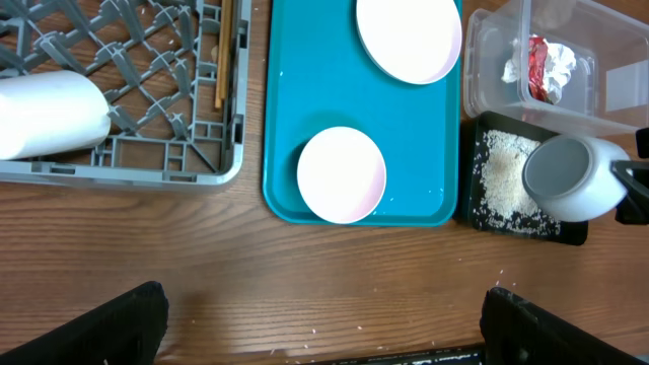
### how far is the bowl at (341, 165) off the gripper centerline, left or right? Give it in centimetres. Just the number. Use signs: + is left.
-2

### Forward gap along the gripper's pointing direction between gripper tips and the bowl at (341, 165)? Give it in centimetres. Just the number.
33

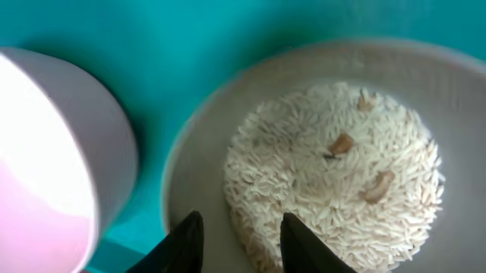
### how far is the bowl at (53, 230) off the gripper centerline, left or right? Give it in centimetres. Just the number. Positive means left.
11

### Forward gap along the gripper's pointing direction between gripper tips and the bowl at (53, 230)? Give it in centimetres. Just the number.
3

